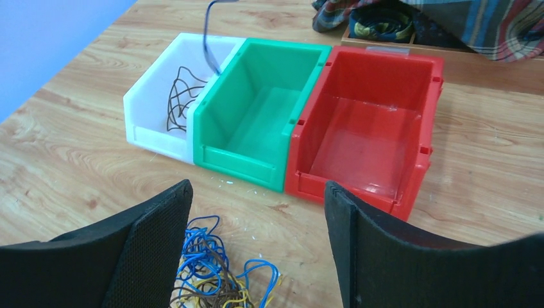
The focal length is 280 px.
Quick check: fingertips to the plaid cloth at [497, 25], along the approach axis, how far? 18.9 centimetres.
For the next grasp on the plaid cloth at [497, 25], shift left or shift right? Right.
